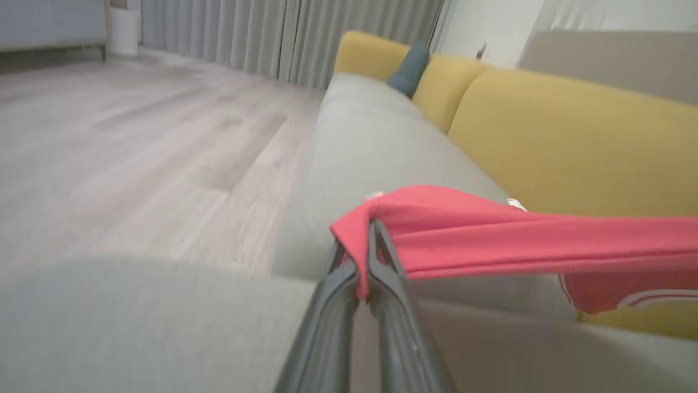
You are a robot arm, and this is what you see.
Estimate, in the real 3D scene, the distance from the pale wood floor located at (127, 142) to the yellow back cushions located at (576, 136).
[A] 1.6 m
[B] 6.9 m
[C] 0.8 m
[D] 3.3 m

A

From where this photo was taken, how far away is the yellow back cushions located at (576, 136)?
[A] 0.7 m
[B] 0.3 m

A

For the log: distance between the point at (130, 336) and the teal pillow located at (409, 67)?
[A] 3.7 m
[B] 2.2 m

B

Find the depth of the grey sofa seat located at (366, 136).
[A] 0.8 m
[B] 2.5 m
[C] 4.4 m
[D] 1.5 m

A

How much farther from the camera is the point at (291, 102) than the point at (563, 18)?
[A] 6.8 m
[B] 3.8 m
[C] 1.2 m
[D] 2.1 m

C

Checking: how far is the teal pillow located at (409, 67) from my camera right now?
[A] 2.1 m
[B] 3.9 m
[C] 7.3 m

A

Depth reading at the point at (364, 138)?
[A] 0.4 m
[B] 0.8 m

B

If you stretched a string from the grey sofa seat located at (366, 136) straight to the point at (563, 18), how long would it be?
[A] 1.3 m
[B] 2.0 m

A

